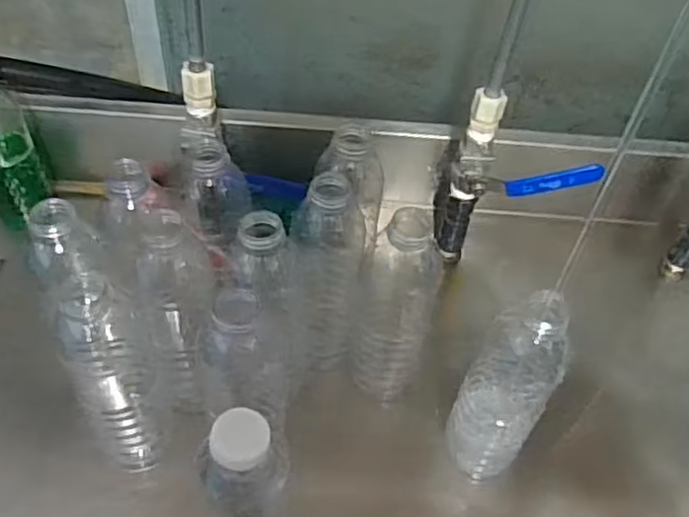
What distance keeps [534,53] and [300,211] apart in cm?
38.0

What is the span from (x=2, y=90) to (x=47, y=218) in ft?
0.813

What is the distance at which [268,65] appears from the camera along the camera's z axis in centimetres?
76.9

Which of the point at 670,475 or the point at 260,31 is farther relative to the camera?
the point at 260,31

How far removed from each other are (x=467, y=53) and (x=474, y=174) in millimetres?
196

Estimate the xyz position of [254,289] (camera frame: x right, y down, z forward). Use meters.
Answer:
(-0.064, 0.022, 0.477)

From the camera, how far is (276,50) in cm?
76.3

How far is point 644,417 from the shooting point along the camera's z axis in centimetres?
62.8

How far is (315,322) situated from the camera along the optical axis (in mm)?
573

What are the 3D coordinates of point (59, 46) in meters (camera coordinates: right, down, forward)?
(-0.344, -0.256, 0.813)

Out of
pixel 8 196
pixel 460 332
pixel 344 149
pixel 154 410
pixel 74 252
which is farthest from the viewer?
pixel 460 332

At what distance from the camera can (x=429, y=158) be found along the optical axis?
78.6 cm

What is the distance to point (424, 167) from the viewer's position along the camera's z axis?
0.790 metres

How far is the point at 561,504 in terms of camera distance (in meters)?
0.575

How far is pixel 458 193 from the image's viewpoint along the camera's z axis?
25.56 inches

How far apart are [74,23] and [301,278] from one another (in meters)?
0.473

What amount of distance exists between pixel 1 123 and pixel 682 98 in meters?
0.718

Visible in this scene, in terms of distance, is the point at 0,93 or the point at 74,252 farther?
the point at 0,93

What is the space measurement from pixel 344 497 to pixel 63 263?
374mm

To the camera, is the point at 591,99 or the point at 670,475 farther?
the point at 591,99

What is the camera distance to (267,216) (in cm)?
46.2

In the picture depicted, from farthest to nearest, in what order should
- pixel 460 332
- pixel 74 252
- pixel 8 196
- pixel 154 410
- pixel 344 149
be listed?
pixel 460 332
pixel 8 196
pixel 154 410
pixel 344 149
pixel 74 252

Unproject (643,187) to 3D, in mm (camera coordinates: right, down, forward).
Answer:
(337, -80, 759)
